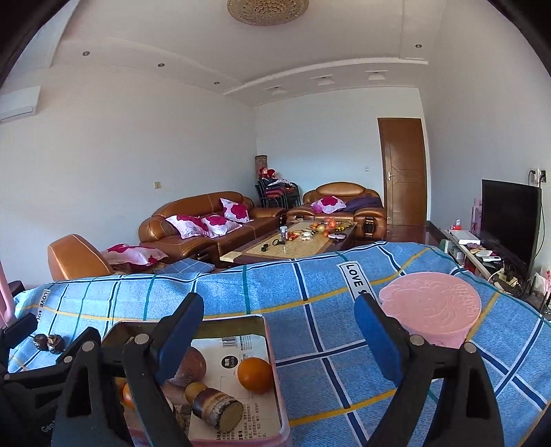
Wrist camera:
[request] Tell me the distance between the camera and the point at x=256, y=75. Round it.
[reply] The depth is 2.9m.
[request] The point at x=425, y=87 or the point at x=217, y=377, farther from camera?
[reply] The point at x=425, y=87 lies farther out.
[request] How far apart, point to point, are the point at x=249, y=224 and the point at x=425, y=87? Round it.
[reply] Somewhere around 4.0m.
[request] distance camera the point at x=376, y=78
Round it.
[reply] That's 2.7m.
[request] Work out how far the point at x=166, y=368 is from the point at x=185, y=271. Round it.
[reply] It comes to 1.4m.
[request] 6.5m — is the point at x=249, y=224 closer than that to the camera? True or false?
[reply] true
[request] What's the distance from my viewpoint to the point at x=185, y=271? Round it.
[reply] It's roughly 1.3m from the lens.
